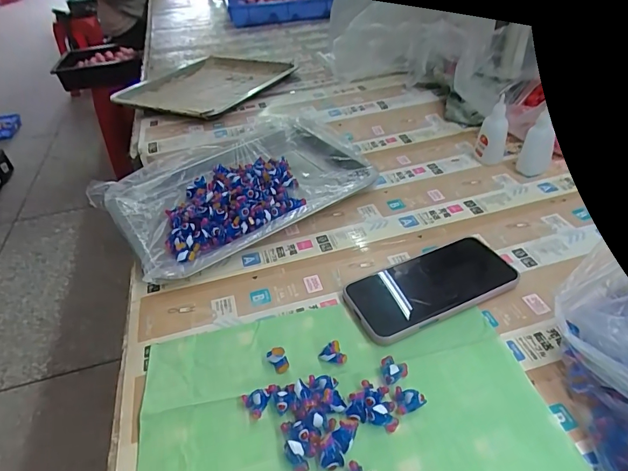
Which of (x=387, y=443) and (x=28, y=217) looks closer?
(x=387, y=443)

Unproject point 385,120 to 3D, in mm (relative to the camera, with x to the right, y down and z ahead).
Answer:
(121, -195, 709)

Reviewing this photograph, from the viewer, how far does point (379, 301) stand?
1.283ft

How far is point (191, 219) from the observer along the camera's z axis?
498 mm

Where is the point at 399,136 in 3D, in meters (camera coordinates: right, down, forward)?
(0.139, -0.162, 0.681)

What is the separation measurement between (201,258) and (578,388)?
351 mm

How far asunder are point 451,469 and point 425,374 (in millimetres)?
71

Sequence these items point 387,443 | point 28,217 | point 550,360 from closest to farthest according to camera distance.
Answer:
point 387,443 < point 550,360 < point 28,217

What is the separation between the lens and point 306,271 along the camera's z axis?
0.444 metres

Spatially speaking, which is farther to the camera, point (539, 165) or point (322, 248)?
point (539, 165)

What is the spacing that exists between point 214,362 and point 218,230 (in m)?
0.163

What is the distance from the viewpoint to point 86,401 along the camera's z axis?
1208 mm

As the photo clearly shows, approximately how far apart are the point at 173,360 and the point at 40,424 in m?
1.077

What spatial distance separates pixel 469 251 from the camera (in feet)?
1.452

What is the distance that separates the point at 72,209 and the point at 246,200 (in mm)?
2039

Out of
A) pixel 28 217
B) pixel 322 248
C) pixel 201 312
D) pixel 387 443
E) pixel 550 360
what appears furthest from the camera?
pixel 28 217

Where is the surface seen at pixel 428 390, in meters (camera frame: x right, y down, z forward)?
(0.090, 0.122, 0.329)

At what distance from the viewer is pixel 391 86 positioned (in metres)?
0.820

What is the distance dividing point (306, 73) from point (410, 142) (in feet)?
1.343

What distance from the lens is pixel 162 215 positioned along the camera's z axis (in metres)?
0.526

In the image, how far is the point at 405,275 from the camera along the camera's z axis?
41.6 centimetres

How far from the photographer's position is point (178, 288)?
1.439 ft
